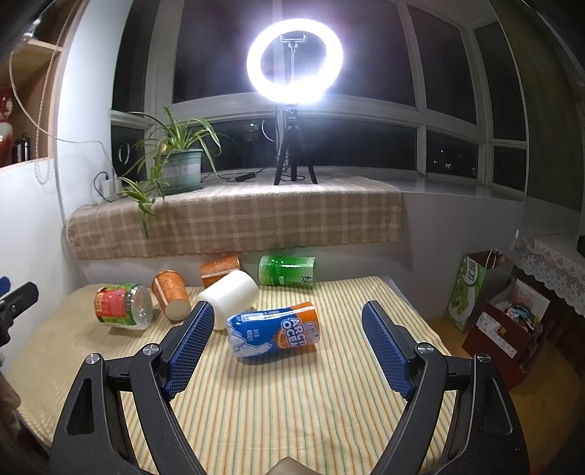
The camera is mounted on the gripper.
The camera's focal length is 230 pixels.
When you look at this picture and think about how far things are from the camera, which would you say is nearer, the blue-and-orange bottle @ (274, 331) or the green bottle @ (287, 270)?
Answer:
Between the blue-and-orange bottle @ (274, 331) and the green bottle @ (287, 270), the one more in the foreground is the blue-and-orange bottle.
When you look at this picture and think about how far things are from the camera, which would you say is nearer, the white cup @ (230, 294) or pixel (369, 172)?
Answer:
Between the white cup @ (230, 294) and pixel (369, 172), the one more in the foreground is the white cup @ (230, 294).
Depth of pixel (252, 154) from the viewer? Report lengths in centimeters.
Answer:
Looking through the camera, pixel (252, 154) is about 113.8 centimeters away.
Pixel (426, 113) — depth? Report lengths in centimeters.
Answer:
Seen from the camera, pixel (426, 113) lies at a depth of 104.4 centimeters.
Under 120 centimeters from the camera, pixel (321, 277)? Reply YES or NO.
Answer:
YES.
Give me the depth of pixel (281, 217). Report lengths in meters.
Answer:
Pixel (281, 217) is at a depth of 0.459 meters.
